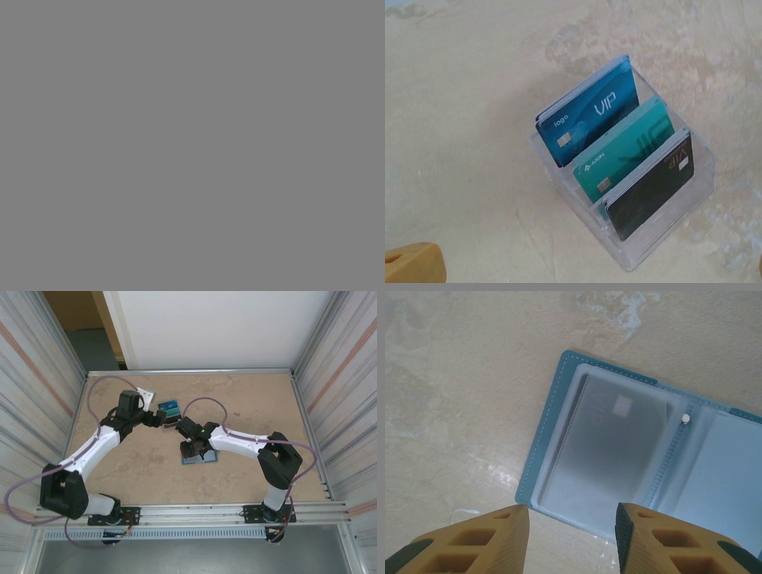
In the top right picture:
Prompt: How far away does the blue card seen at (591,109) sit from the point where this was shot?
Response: Approximately 24.4 cm.

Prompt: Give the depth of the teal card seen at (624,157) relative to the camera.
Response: Approximately 24.2 cm.

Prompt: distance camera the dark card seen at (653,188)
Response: Approximately 24.1 cm.

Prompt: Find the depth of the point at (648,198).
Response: Approximately 24.5 cm.

